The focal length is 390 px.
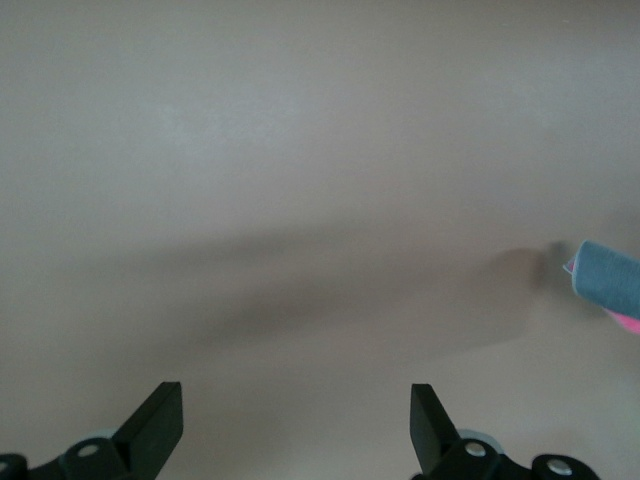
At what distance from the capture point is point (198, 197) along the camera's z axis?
1.509ft

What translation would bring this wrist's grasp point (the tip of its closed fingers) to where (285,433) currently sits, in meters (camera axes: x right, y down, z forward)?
(-0.043, 0.203, 0.377)

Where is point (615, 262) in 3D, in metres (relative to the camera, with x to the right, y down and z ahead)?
(0.347, 0.022, 0.455)

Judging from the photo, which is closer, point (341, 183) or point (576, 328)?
point (341, 183)

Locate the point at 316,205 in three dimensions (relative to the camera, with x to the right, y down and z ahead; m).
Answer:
(-0.008, -0.049, 0.494)

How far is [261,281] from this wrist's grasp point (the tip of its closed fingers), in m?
0.339

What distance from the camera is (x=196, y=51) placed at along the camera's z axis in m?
0.432

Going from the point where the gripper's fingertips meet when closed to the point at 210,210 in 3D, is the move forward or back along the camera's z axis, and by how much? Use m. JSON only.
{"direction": "forward", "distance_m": 0.302}

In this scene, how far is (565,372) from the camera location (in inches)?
25.05

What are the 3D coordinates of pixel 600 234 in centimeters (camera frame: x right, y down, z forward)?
(43.4, -1.5, 60.1)

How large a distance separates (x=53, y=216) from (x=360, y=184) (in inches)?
14.15

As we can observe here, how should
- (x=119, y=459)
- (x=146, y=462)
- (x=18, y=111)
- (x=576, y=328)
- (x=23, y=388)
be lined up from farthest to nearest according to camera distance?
(x=576, y=328) > (x=23, y=388) > (x=18, y=111) > (x=146, y=462) > (x=119, y=459)

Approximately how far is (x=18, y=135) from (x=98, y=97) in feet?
0.298

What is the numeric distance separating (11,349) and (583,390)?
839 mm

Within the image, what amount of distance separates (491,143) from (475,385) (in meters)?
0.365

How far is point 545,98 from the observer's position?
21.07 inches

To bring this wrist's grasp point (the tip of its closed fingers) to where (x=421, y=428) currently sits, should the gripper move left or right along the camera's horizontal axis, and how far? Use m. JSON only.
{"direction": "right", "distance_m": 0.045}

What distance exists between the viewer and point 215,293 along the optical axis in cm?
48.6

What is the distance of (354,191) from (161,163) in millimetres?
235

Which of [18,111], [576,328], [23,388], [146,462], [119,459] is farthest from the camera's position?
[576,328]

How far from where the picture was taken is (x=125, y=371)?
47.7 centimetres

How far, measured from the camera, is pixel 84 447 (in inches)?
4.06

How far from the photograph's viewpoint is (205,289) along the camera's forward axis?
0.482 metres

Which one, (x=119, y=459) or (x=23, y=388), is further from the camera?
(x=23, y=388)

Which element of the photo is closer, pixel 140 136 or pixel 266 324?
pixel 140 136

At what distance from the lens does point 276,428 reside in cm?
53.7

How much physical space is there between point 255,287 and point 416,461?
38.0 cm
